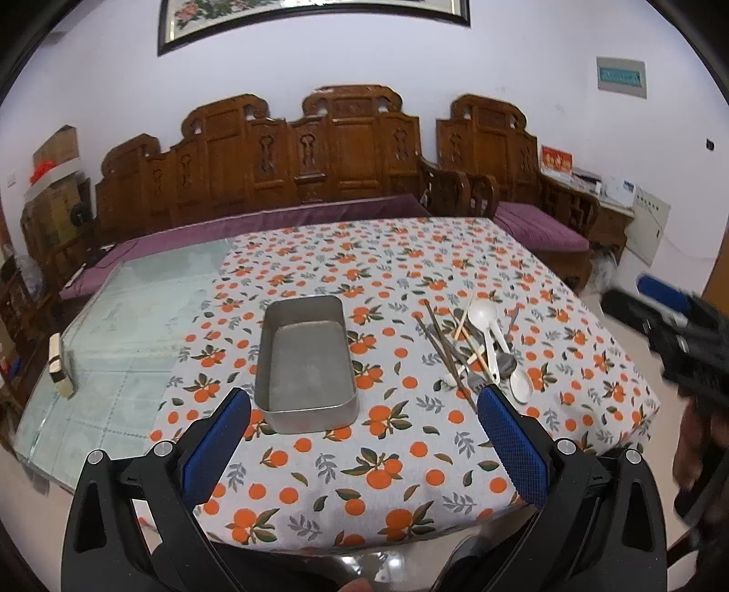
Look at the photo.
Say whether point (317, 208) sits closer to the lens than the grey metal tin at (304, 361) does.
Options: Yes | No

No

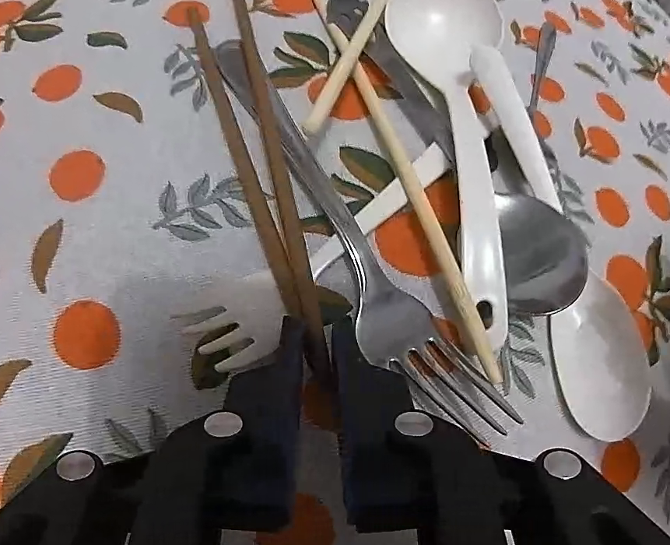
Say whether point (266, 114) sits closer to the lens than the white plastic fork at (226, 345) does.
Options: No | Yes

No

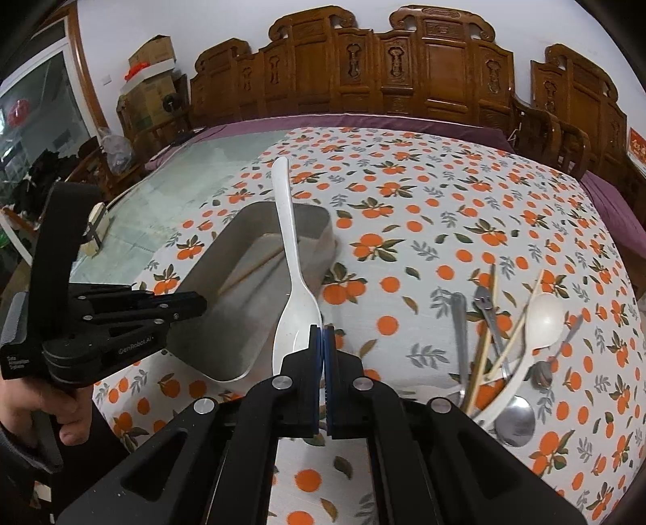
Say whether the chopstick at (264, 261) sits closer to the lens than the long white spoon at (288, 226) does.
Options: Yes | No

No

